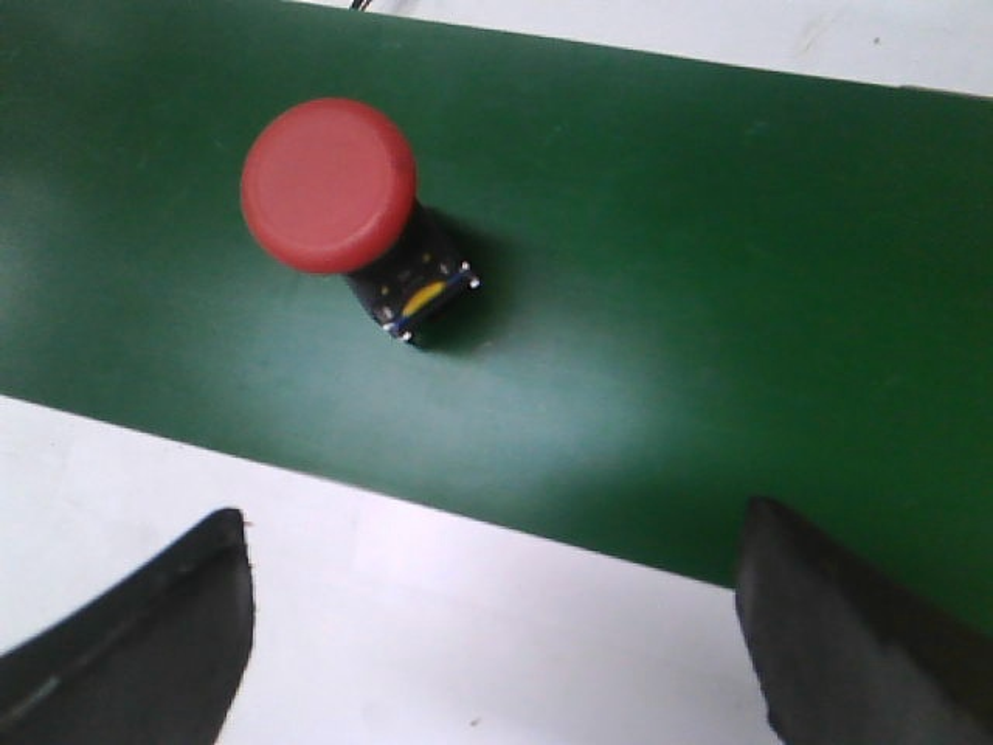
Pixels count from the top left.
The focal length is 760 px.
For a straight-on approach to the red button at [329, 187], shift the end effector 3.7 centimeters to the left and 4.8 centimeters up.
Depth-wise, along the approach, the red button at [329, 187] lies in front of the fingers by 6.3 centimeters.
